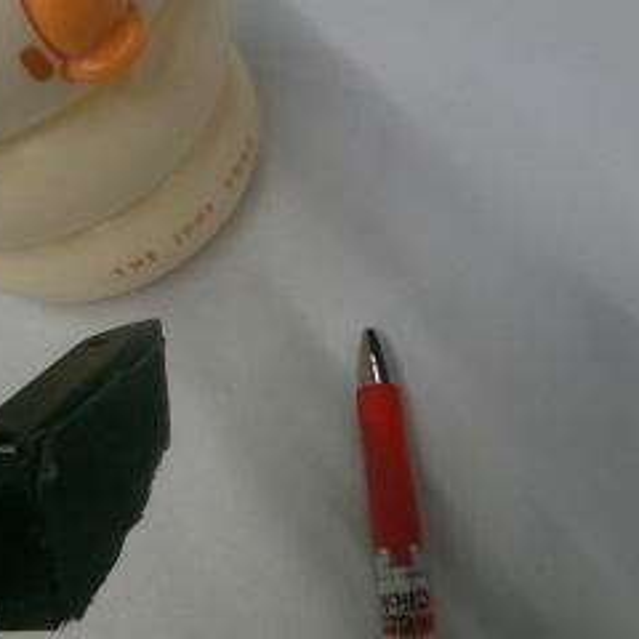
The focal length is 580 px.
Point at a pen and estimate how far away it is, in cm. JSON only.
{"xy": [395, 520], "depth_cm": 13.3}
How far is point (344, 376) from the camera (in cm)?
15.5
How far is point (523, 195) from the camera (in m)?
0.170
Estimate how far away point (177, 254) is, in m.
0.154
